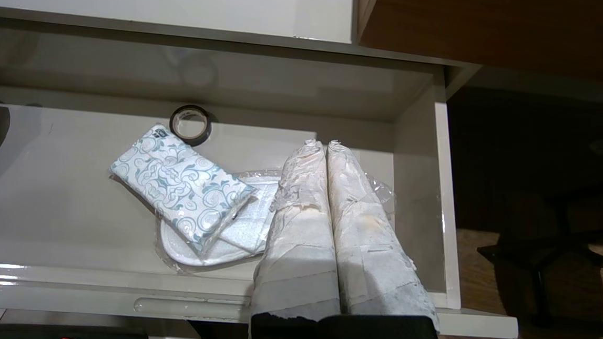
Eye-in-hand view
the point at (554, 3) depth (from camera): 28.9 cm.
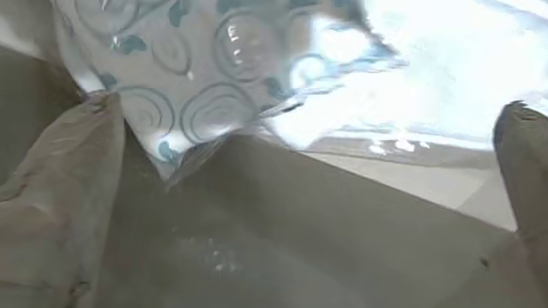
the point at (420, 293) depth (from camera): 33.3 cm.
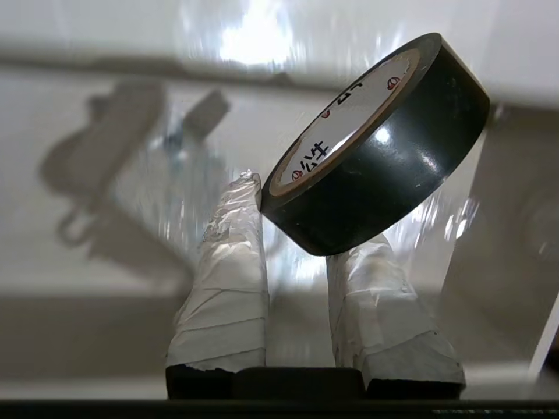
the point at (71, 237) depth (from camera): 39.8 cm.
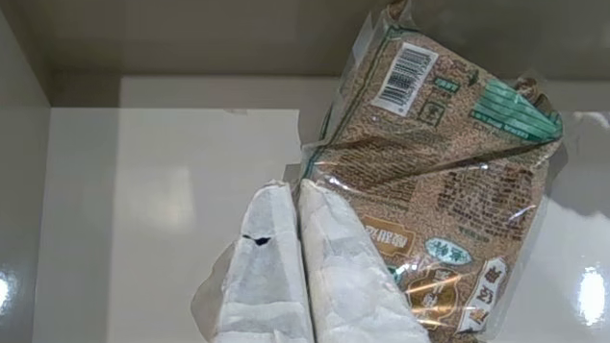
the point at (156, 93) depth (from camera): 57.6 cm.
